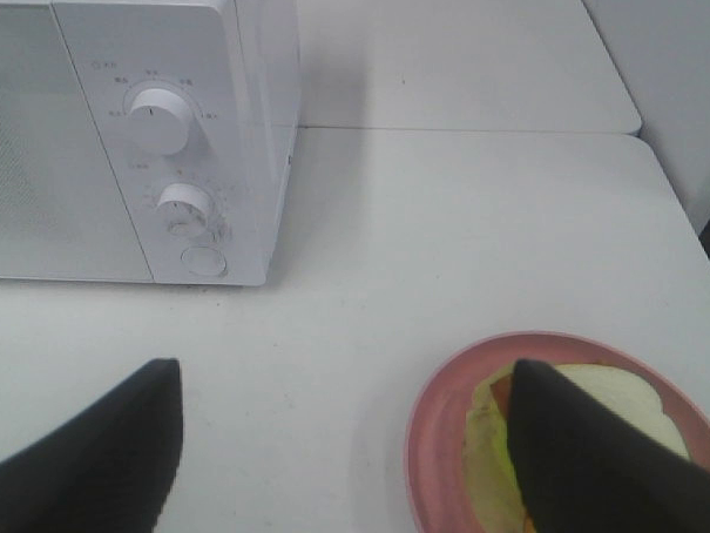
At which pixel can you see the round pink plate, and how far away, in centimetres? If something is missing from the image, reply "can't see it".
(435, 399), 42.2 centimetres
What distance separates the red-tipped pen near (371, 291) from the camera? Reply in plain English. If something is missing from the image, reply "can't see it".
can't see it
Is the camera closer to the spot at pixel (610, 40) than to the spot at pixel (424, 499)? (Y/N)
N
How far are the white sliced-bread sandwich near (614, 395) and the spot at pixel (263, 407) from each other? Reply in plain English. If something is missing from the image, reply "can't see it".
That's roughly 24.0 centimetres.
